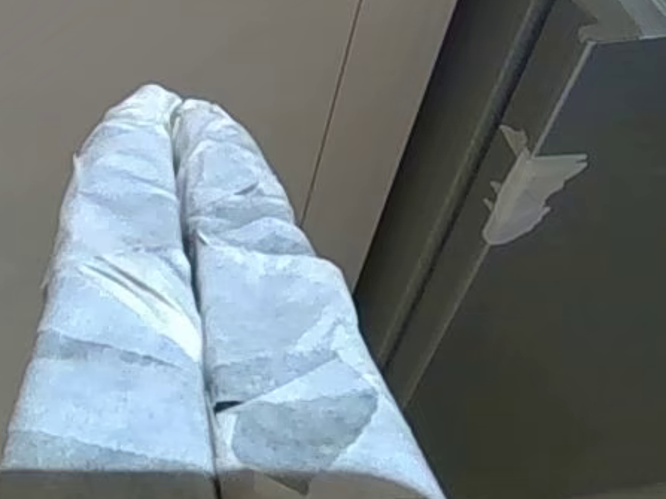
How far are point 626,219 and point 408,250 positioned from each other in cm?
16.3

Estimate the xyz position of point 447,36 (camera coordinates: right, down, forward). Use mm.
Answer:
(77, -154, 741)

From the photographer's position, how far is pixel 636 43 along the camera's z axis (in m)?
0.61

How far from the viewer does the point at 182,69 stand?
0.62 metres

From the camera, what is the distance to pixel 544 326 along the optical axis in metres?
0.89

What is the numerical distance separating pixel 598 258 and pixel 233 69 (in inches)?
13.08

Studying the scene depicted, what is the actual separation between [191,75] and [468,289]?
290 mm

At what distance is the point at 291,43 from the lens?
641 millimetres

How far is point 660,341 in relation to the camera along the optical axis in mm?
981

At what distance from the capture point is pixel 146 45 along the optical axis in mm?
598

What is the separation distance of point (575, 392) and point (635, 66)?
1.533 feet

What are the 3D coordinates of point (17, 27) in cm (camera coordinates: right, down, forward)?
(-18.5, -13.1, 55.0)

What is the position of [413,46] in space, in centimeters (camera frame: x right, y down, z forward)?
(4.9, -13.7, 68.6)

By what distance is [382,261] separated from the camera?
35.36 inches

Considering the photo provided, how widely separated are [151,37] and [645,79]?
297 mm

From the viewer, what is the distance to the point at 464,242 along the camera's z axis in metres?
0.78

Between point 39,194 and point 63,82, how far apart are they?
4.22 inches

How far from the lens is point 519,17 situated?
660 millimetres
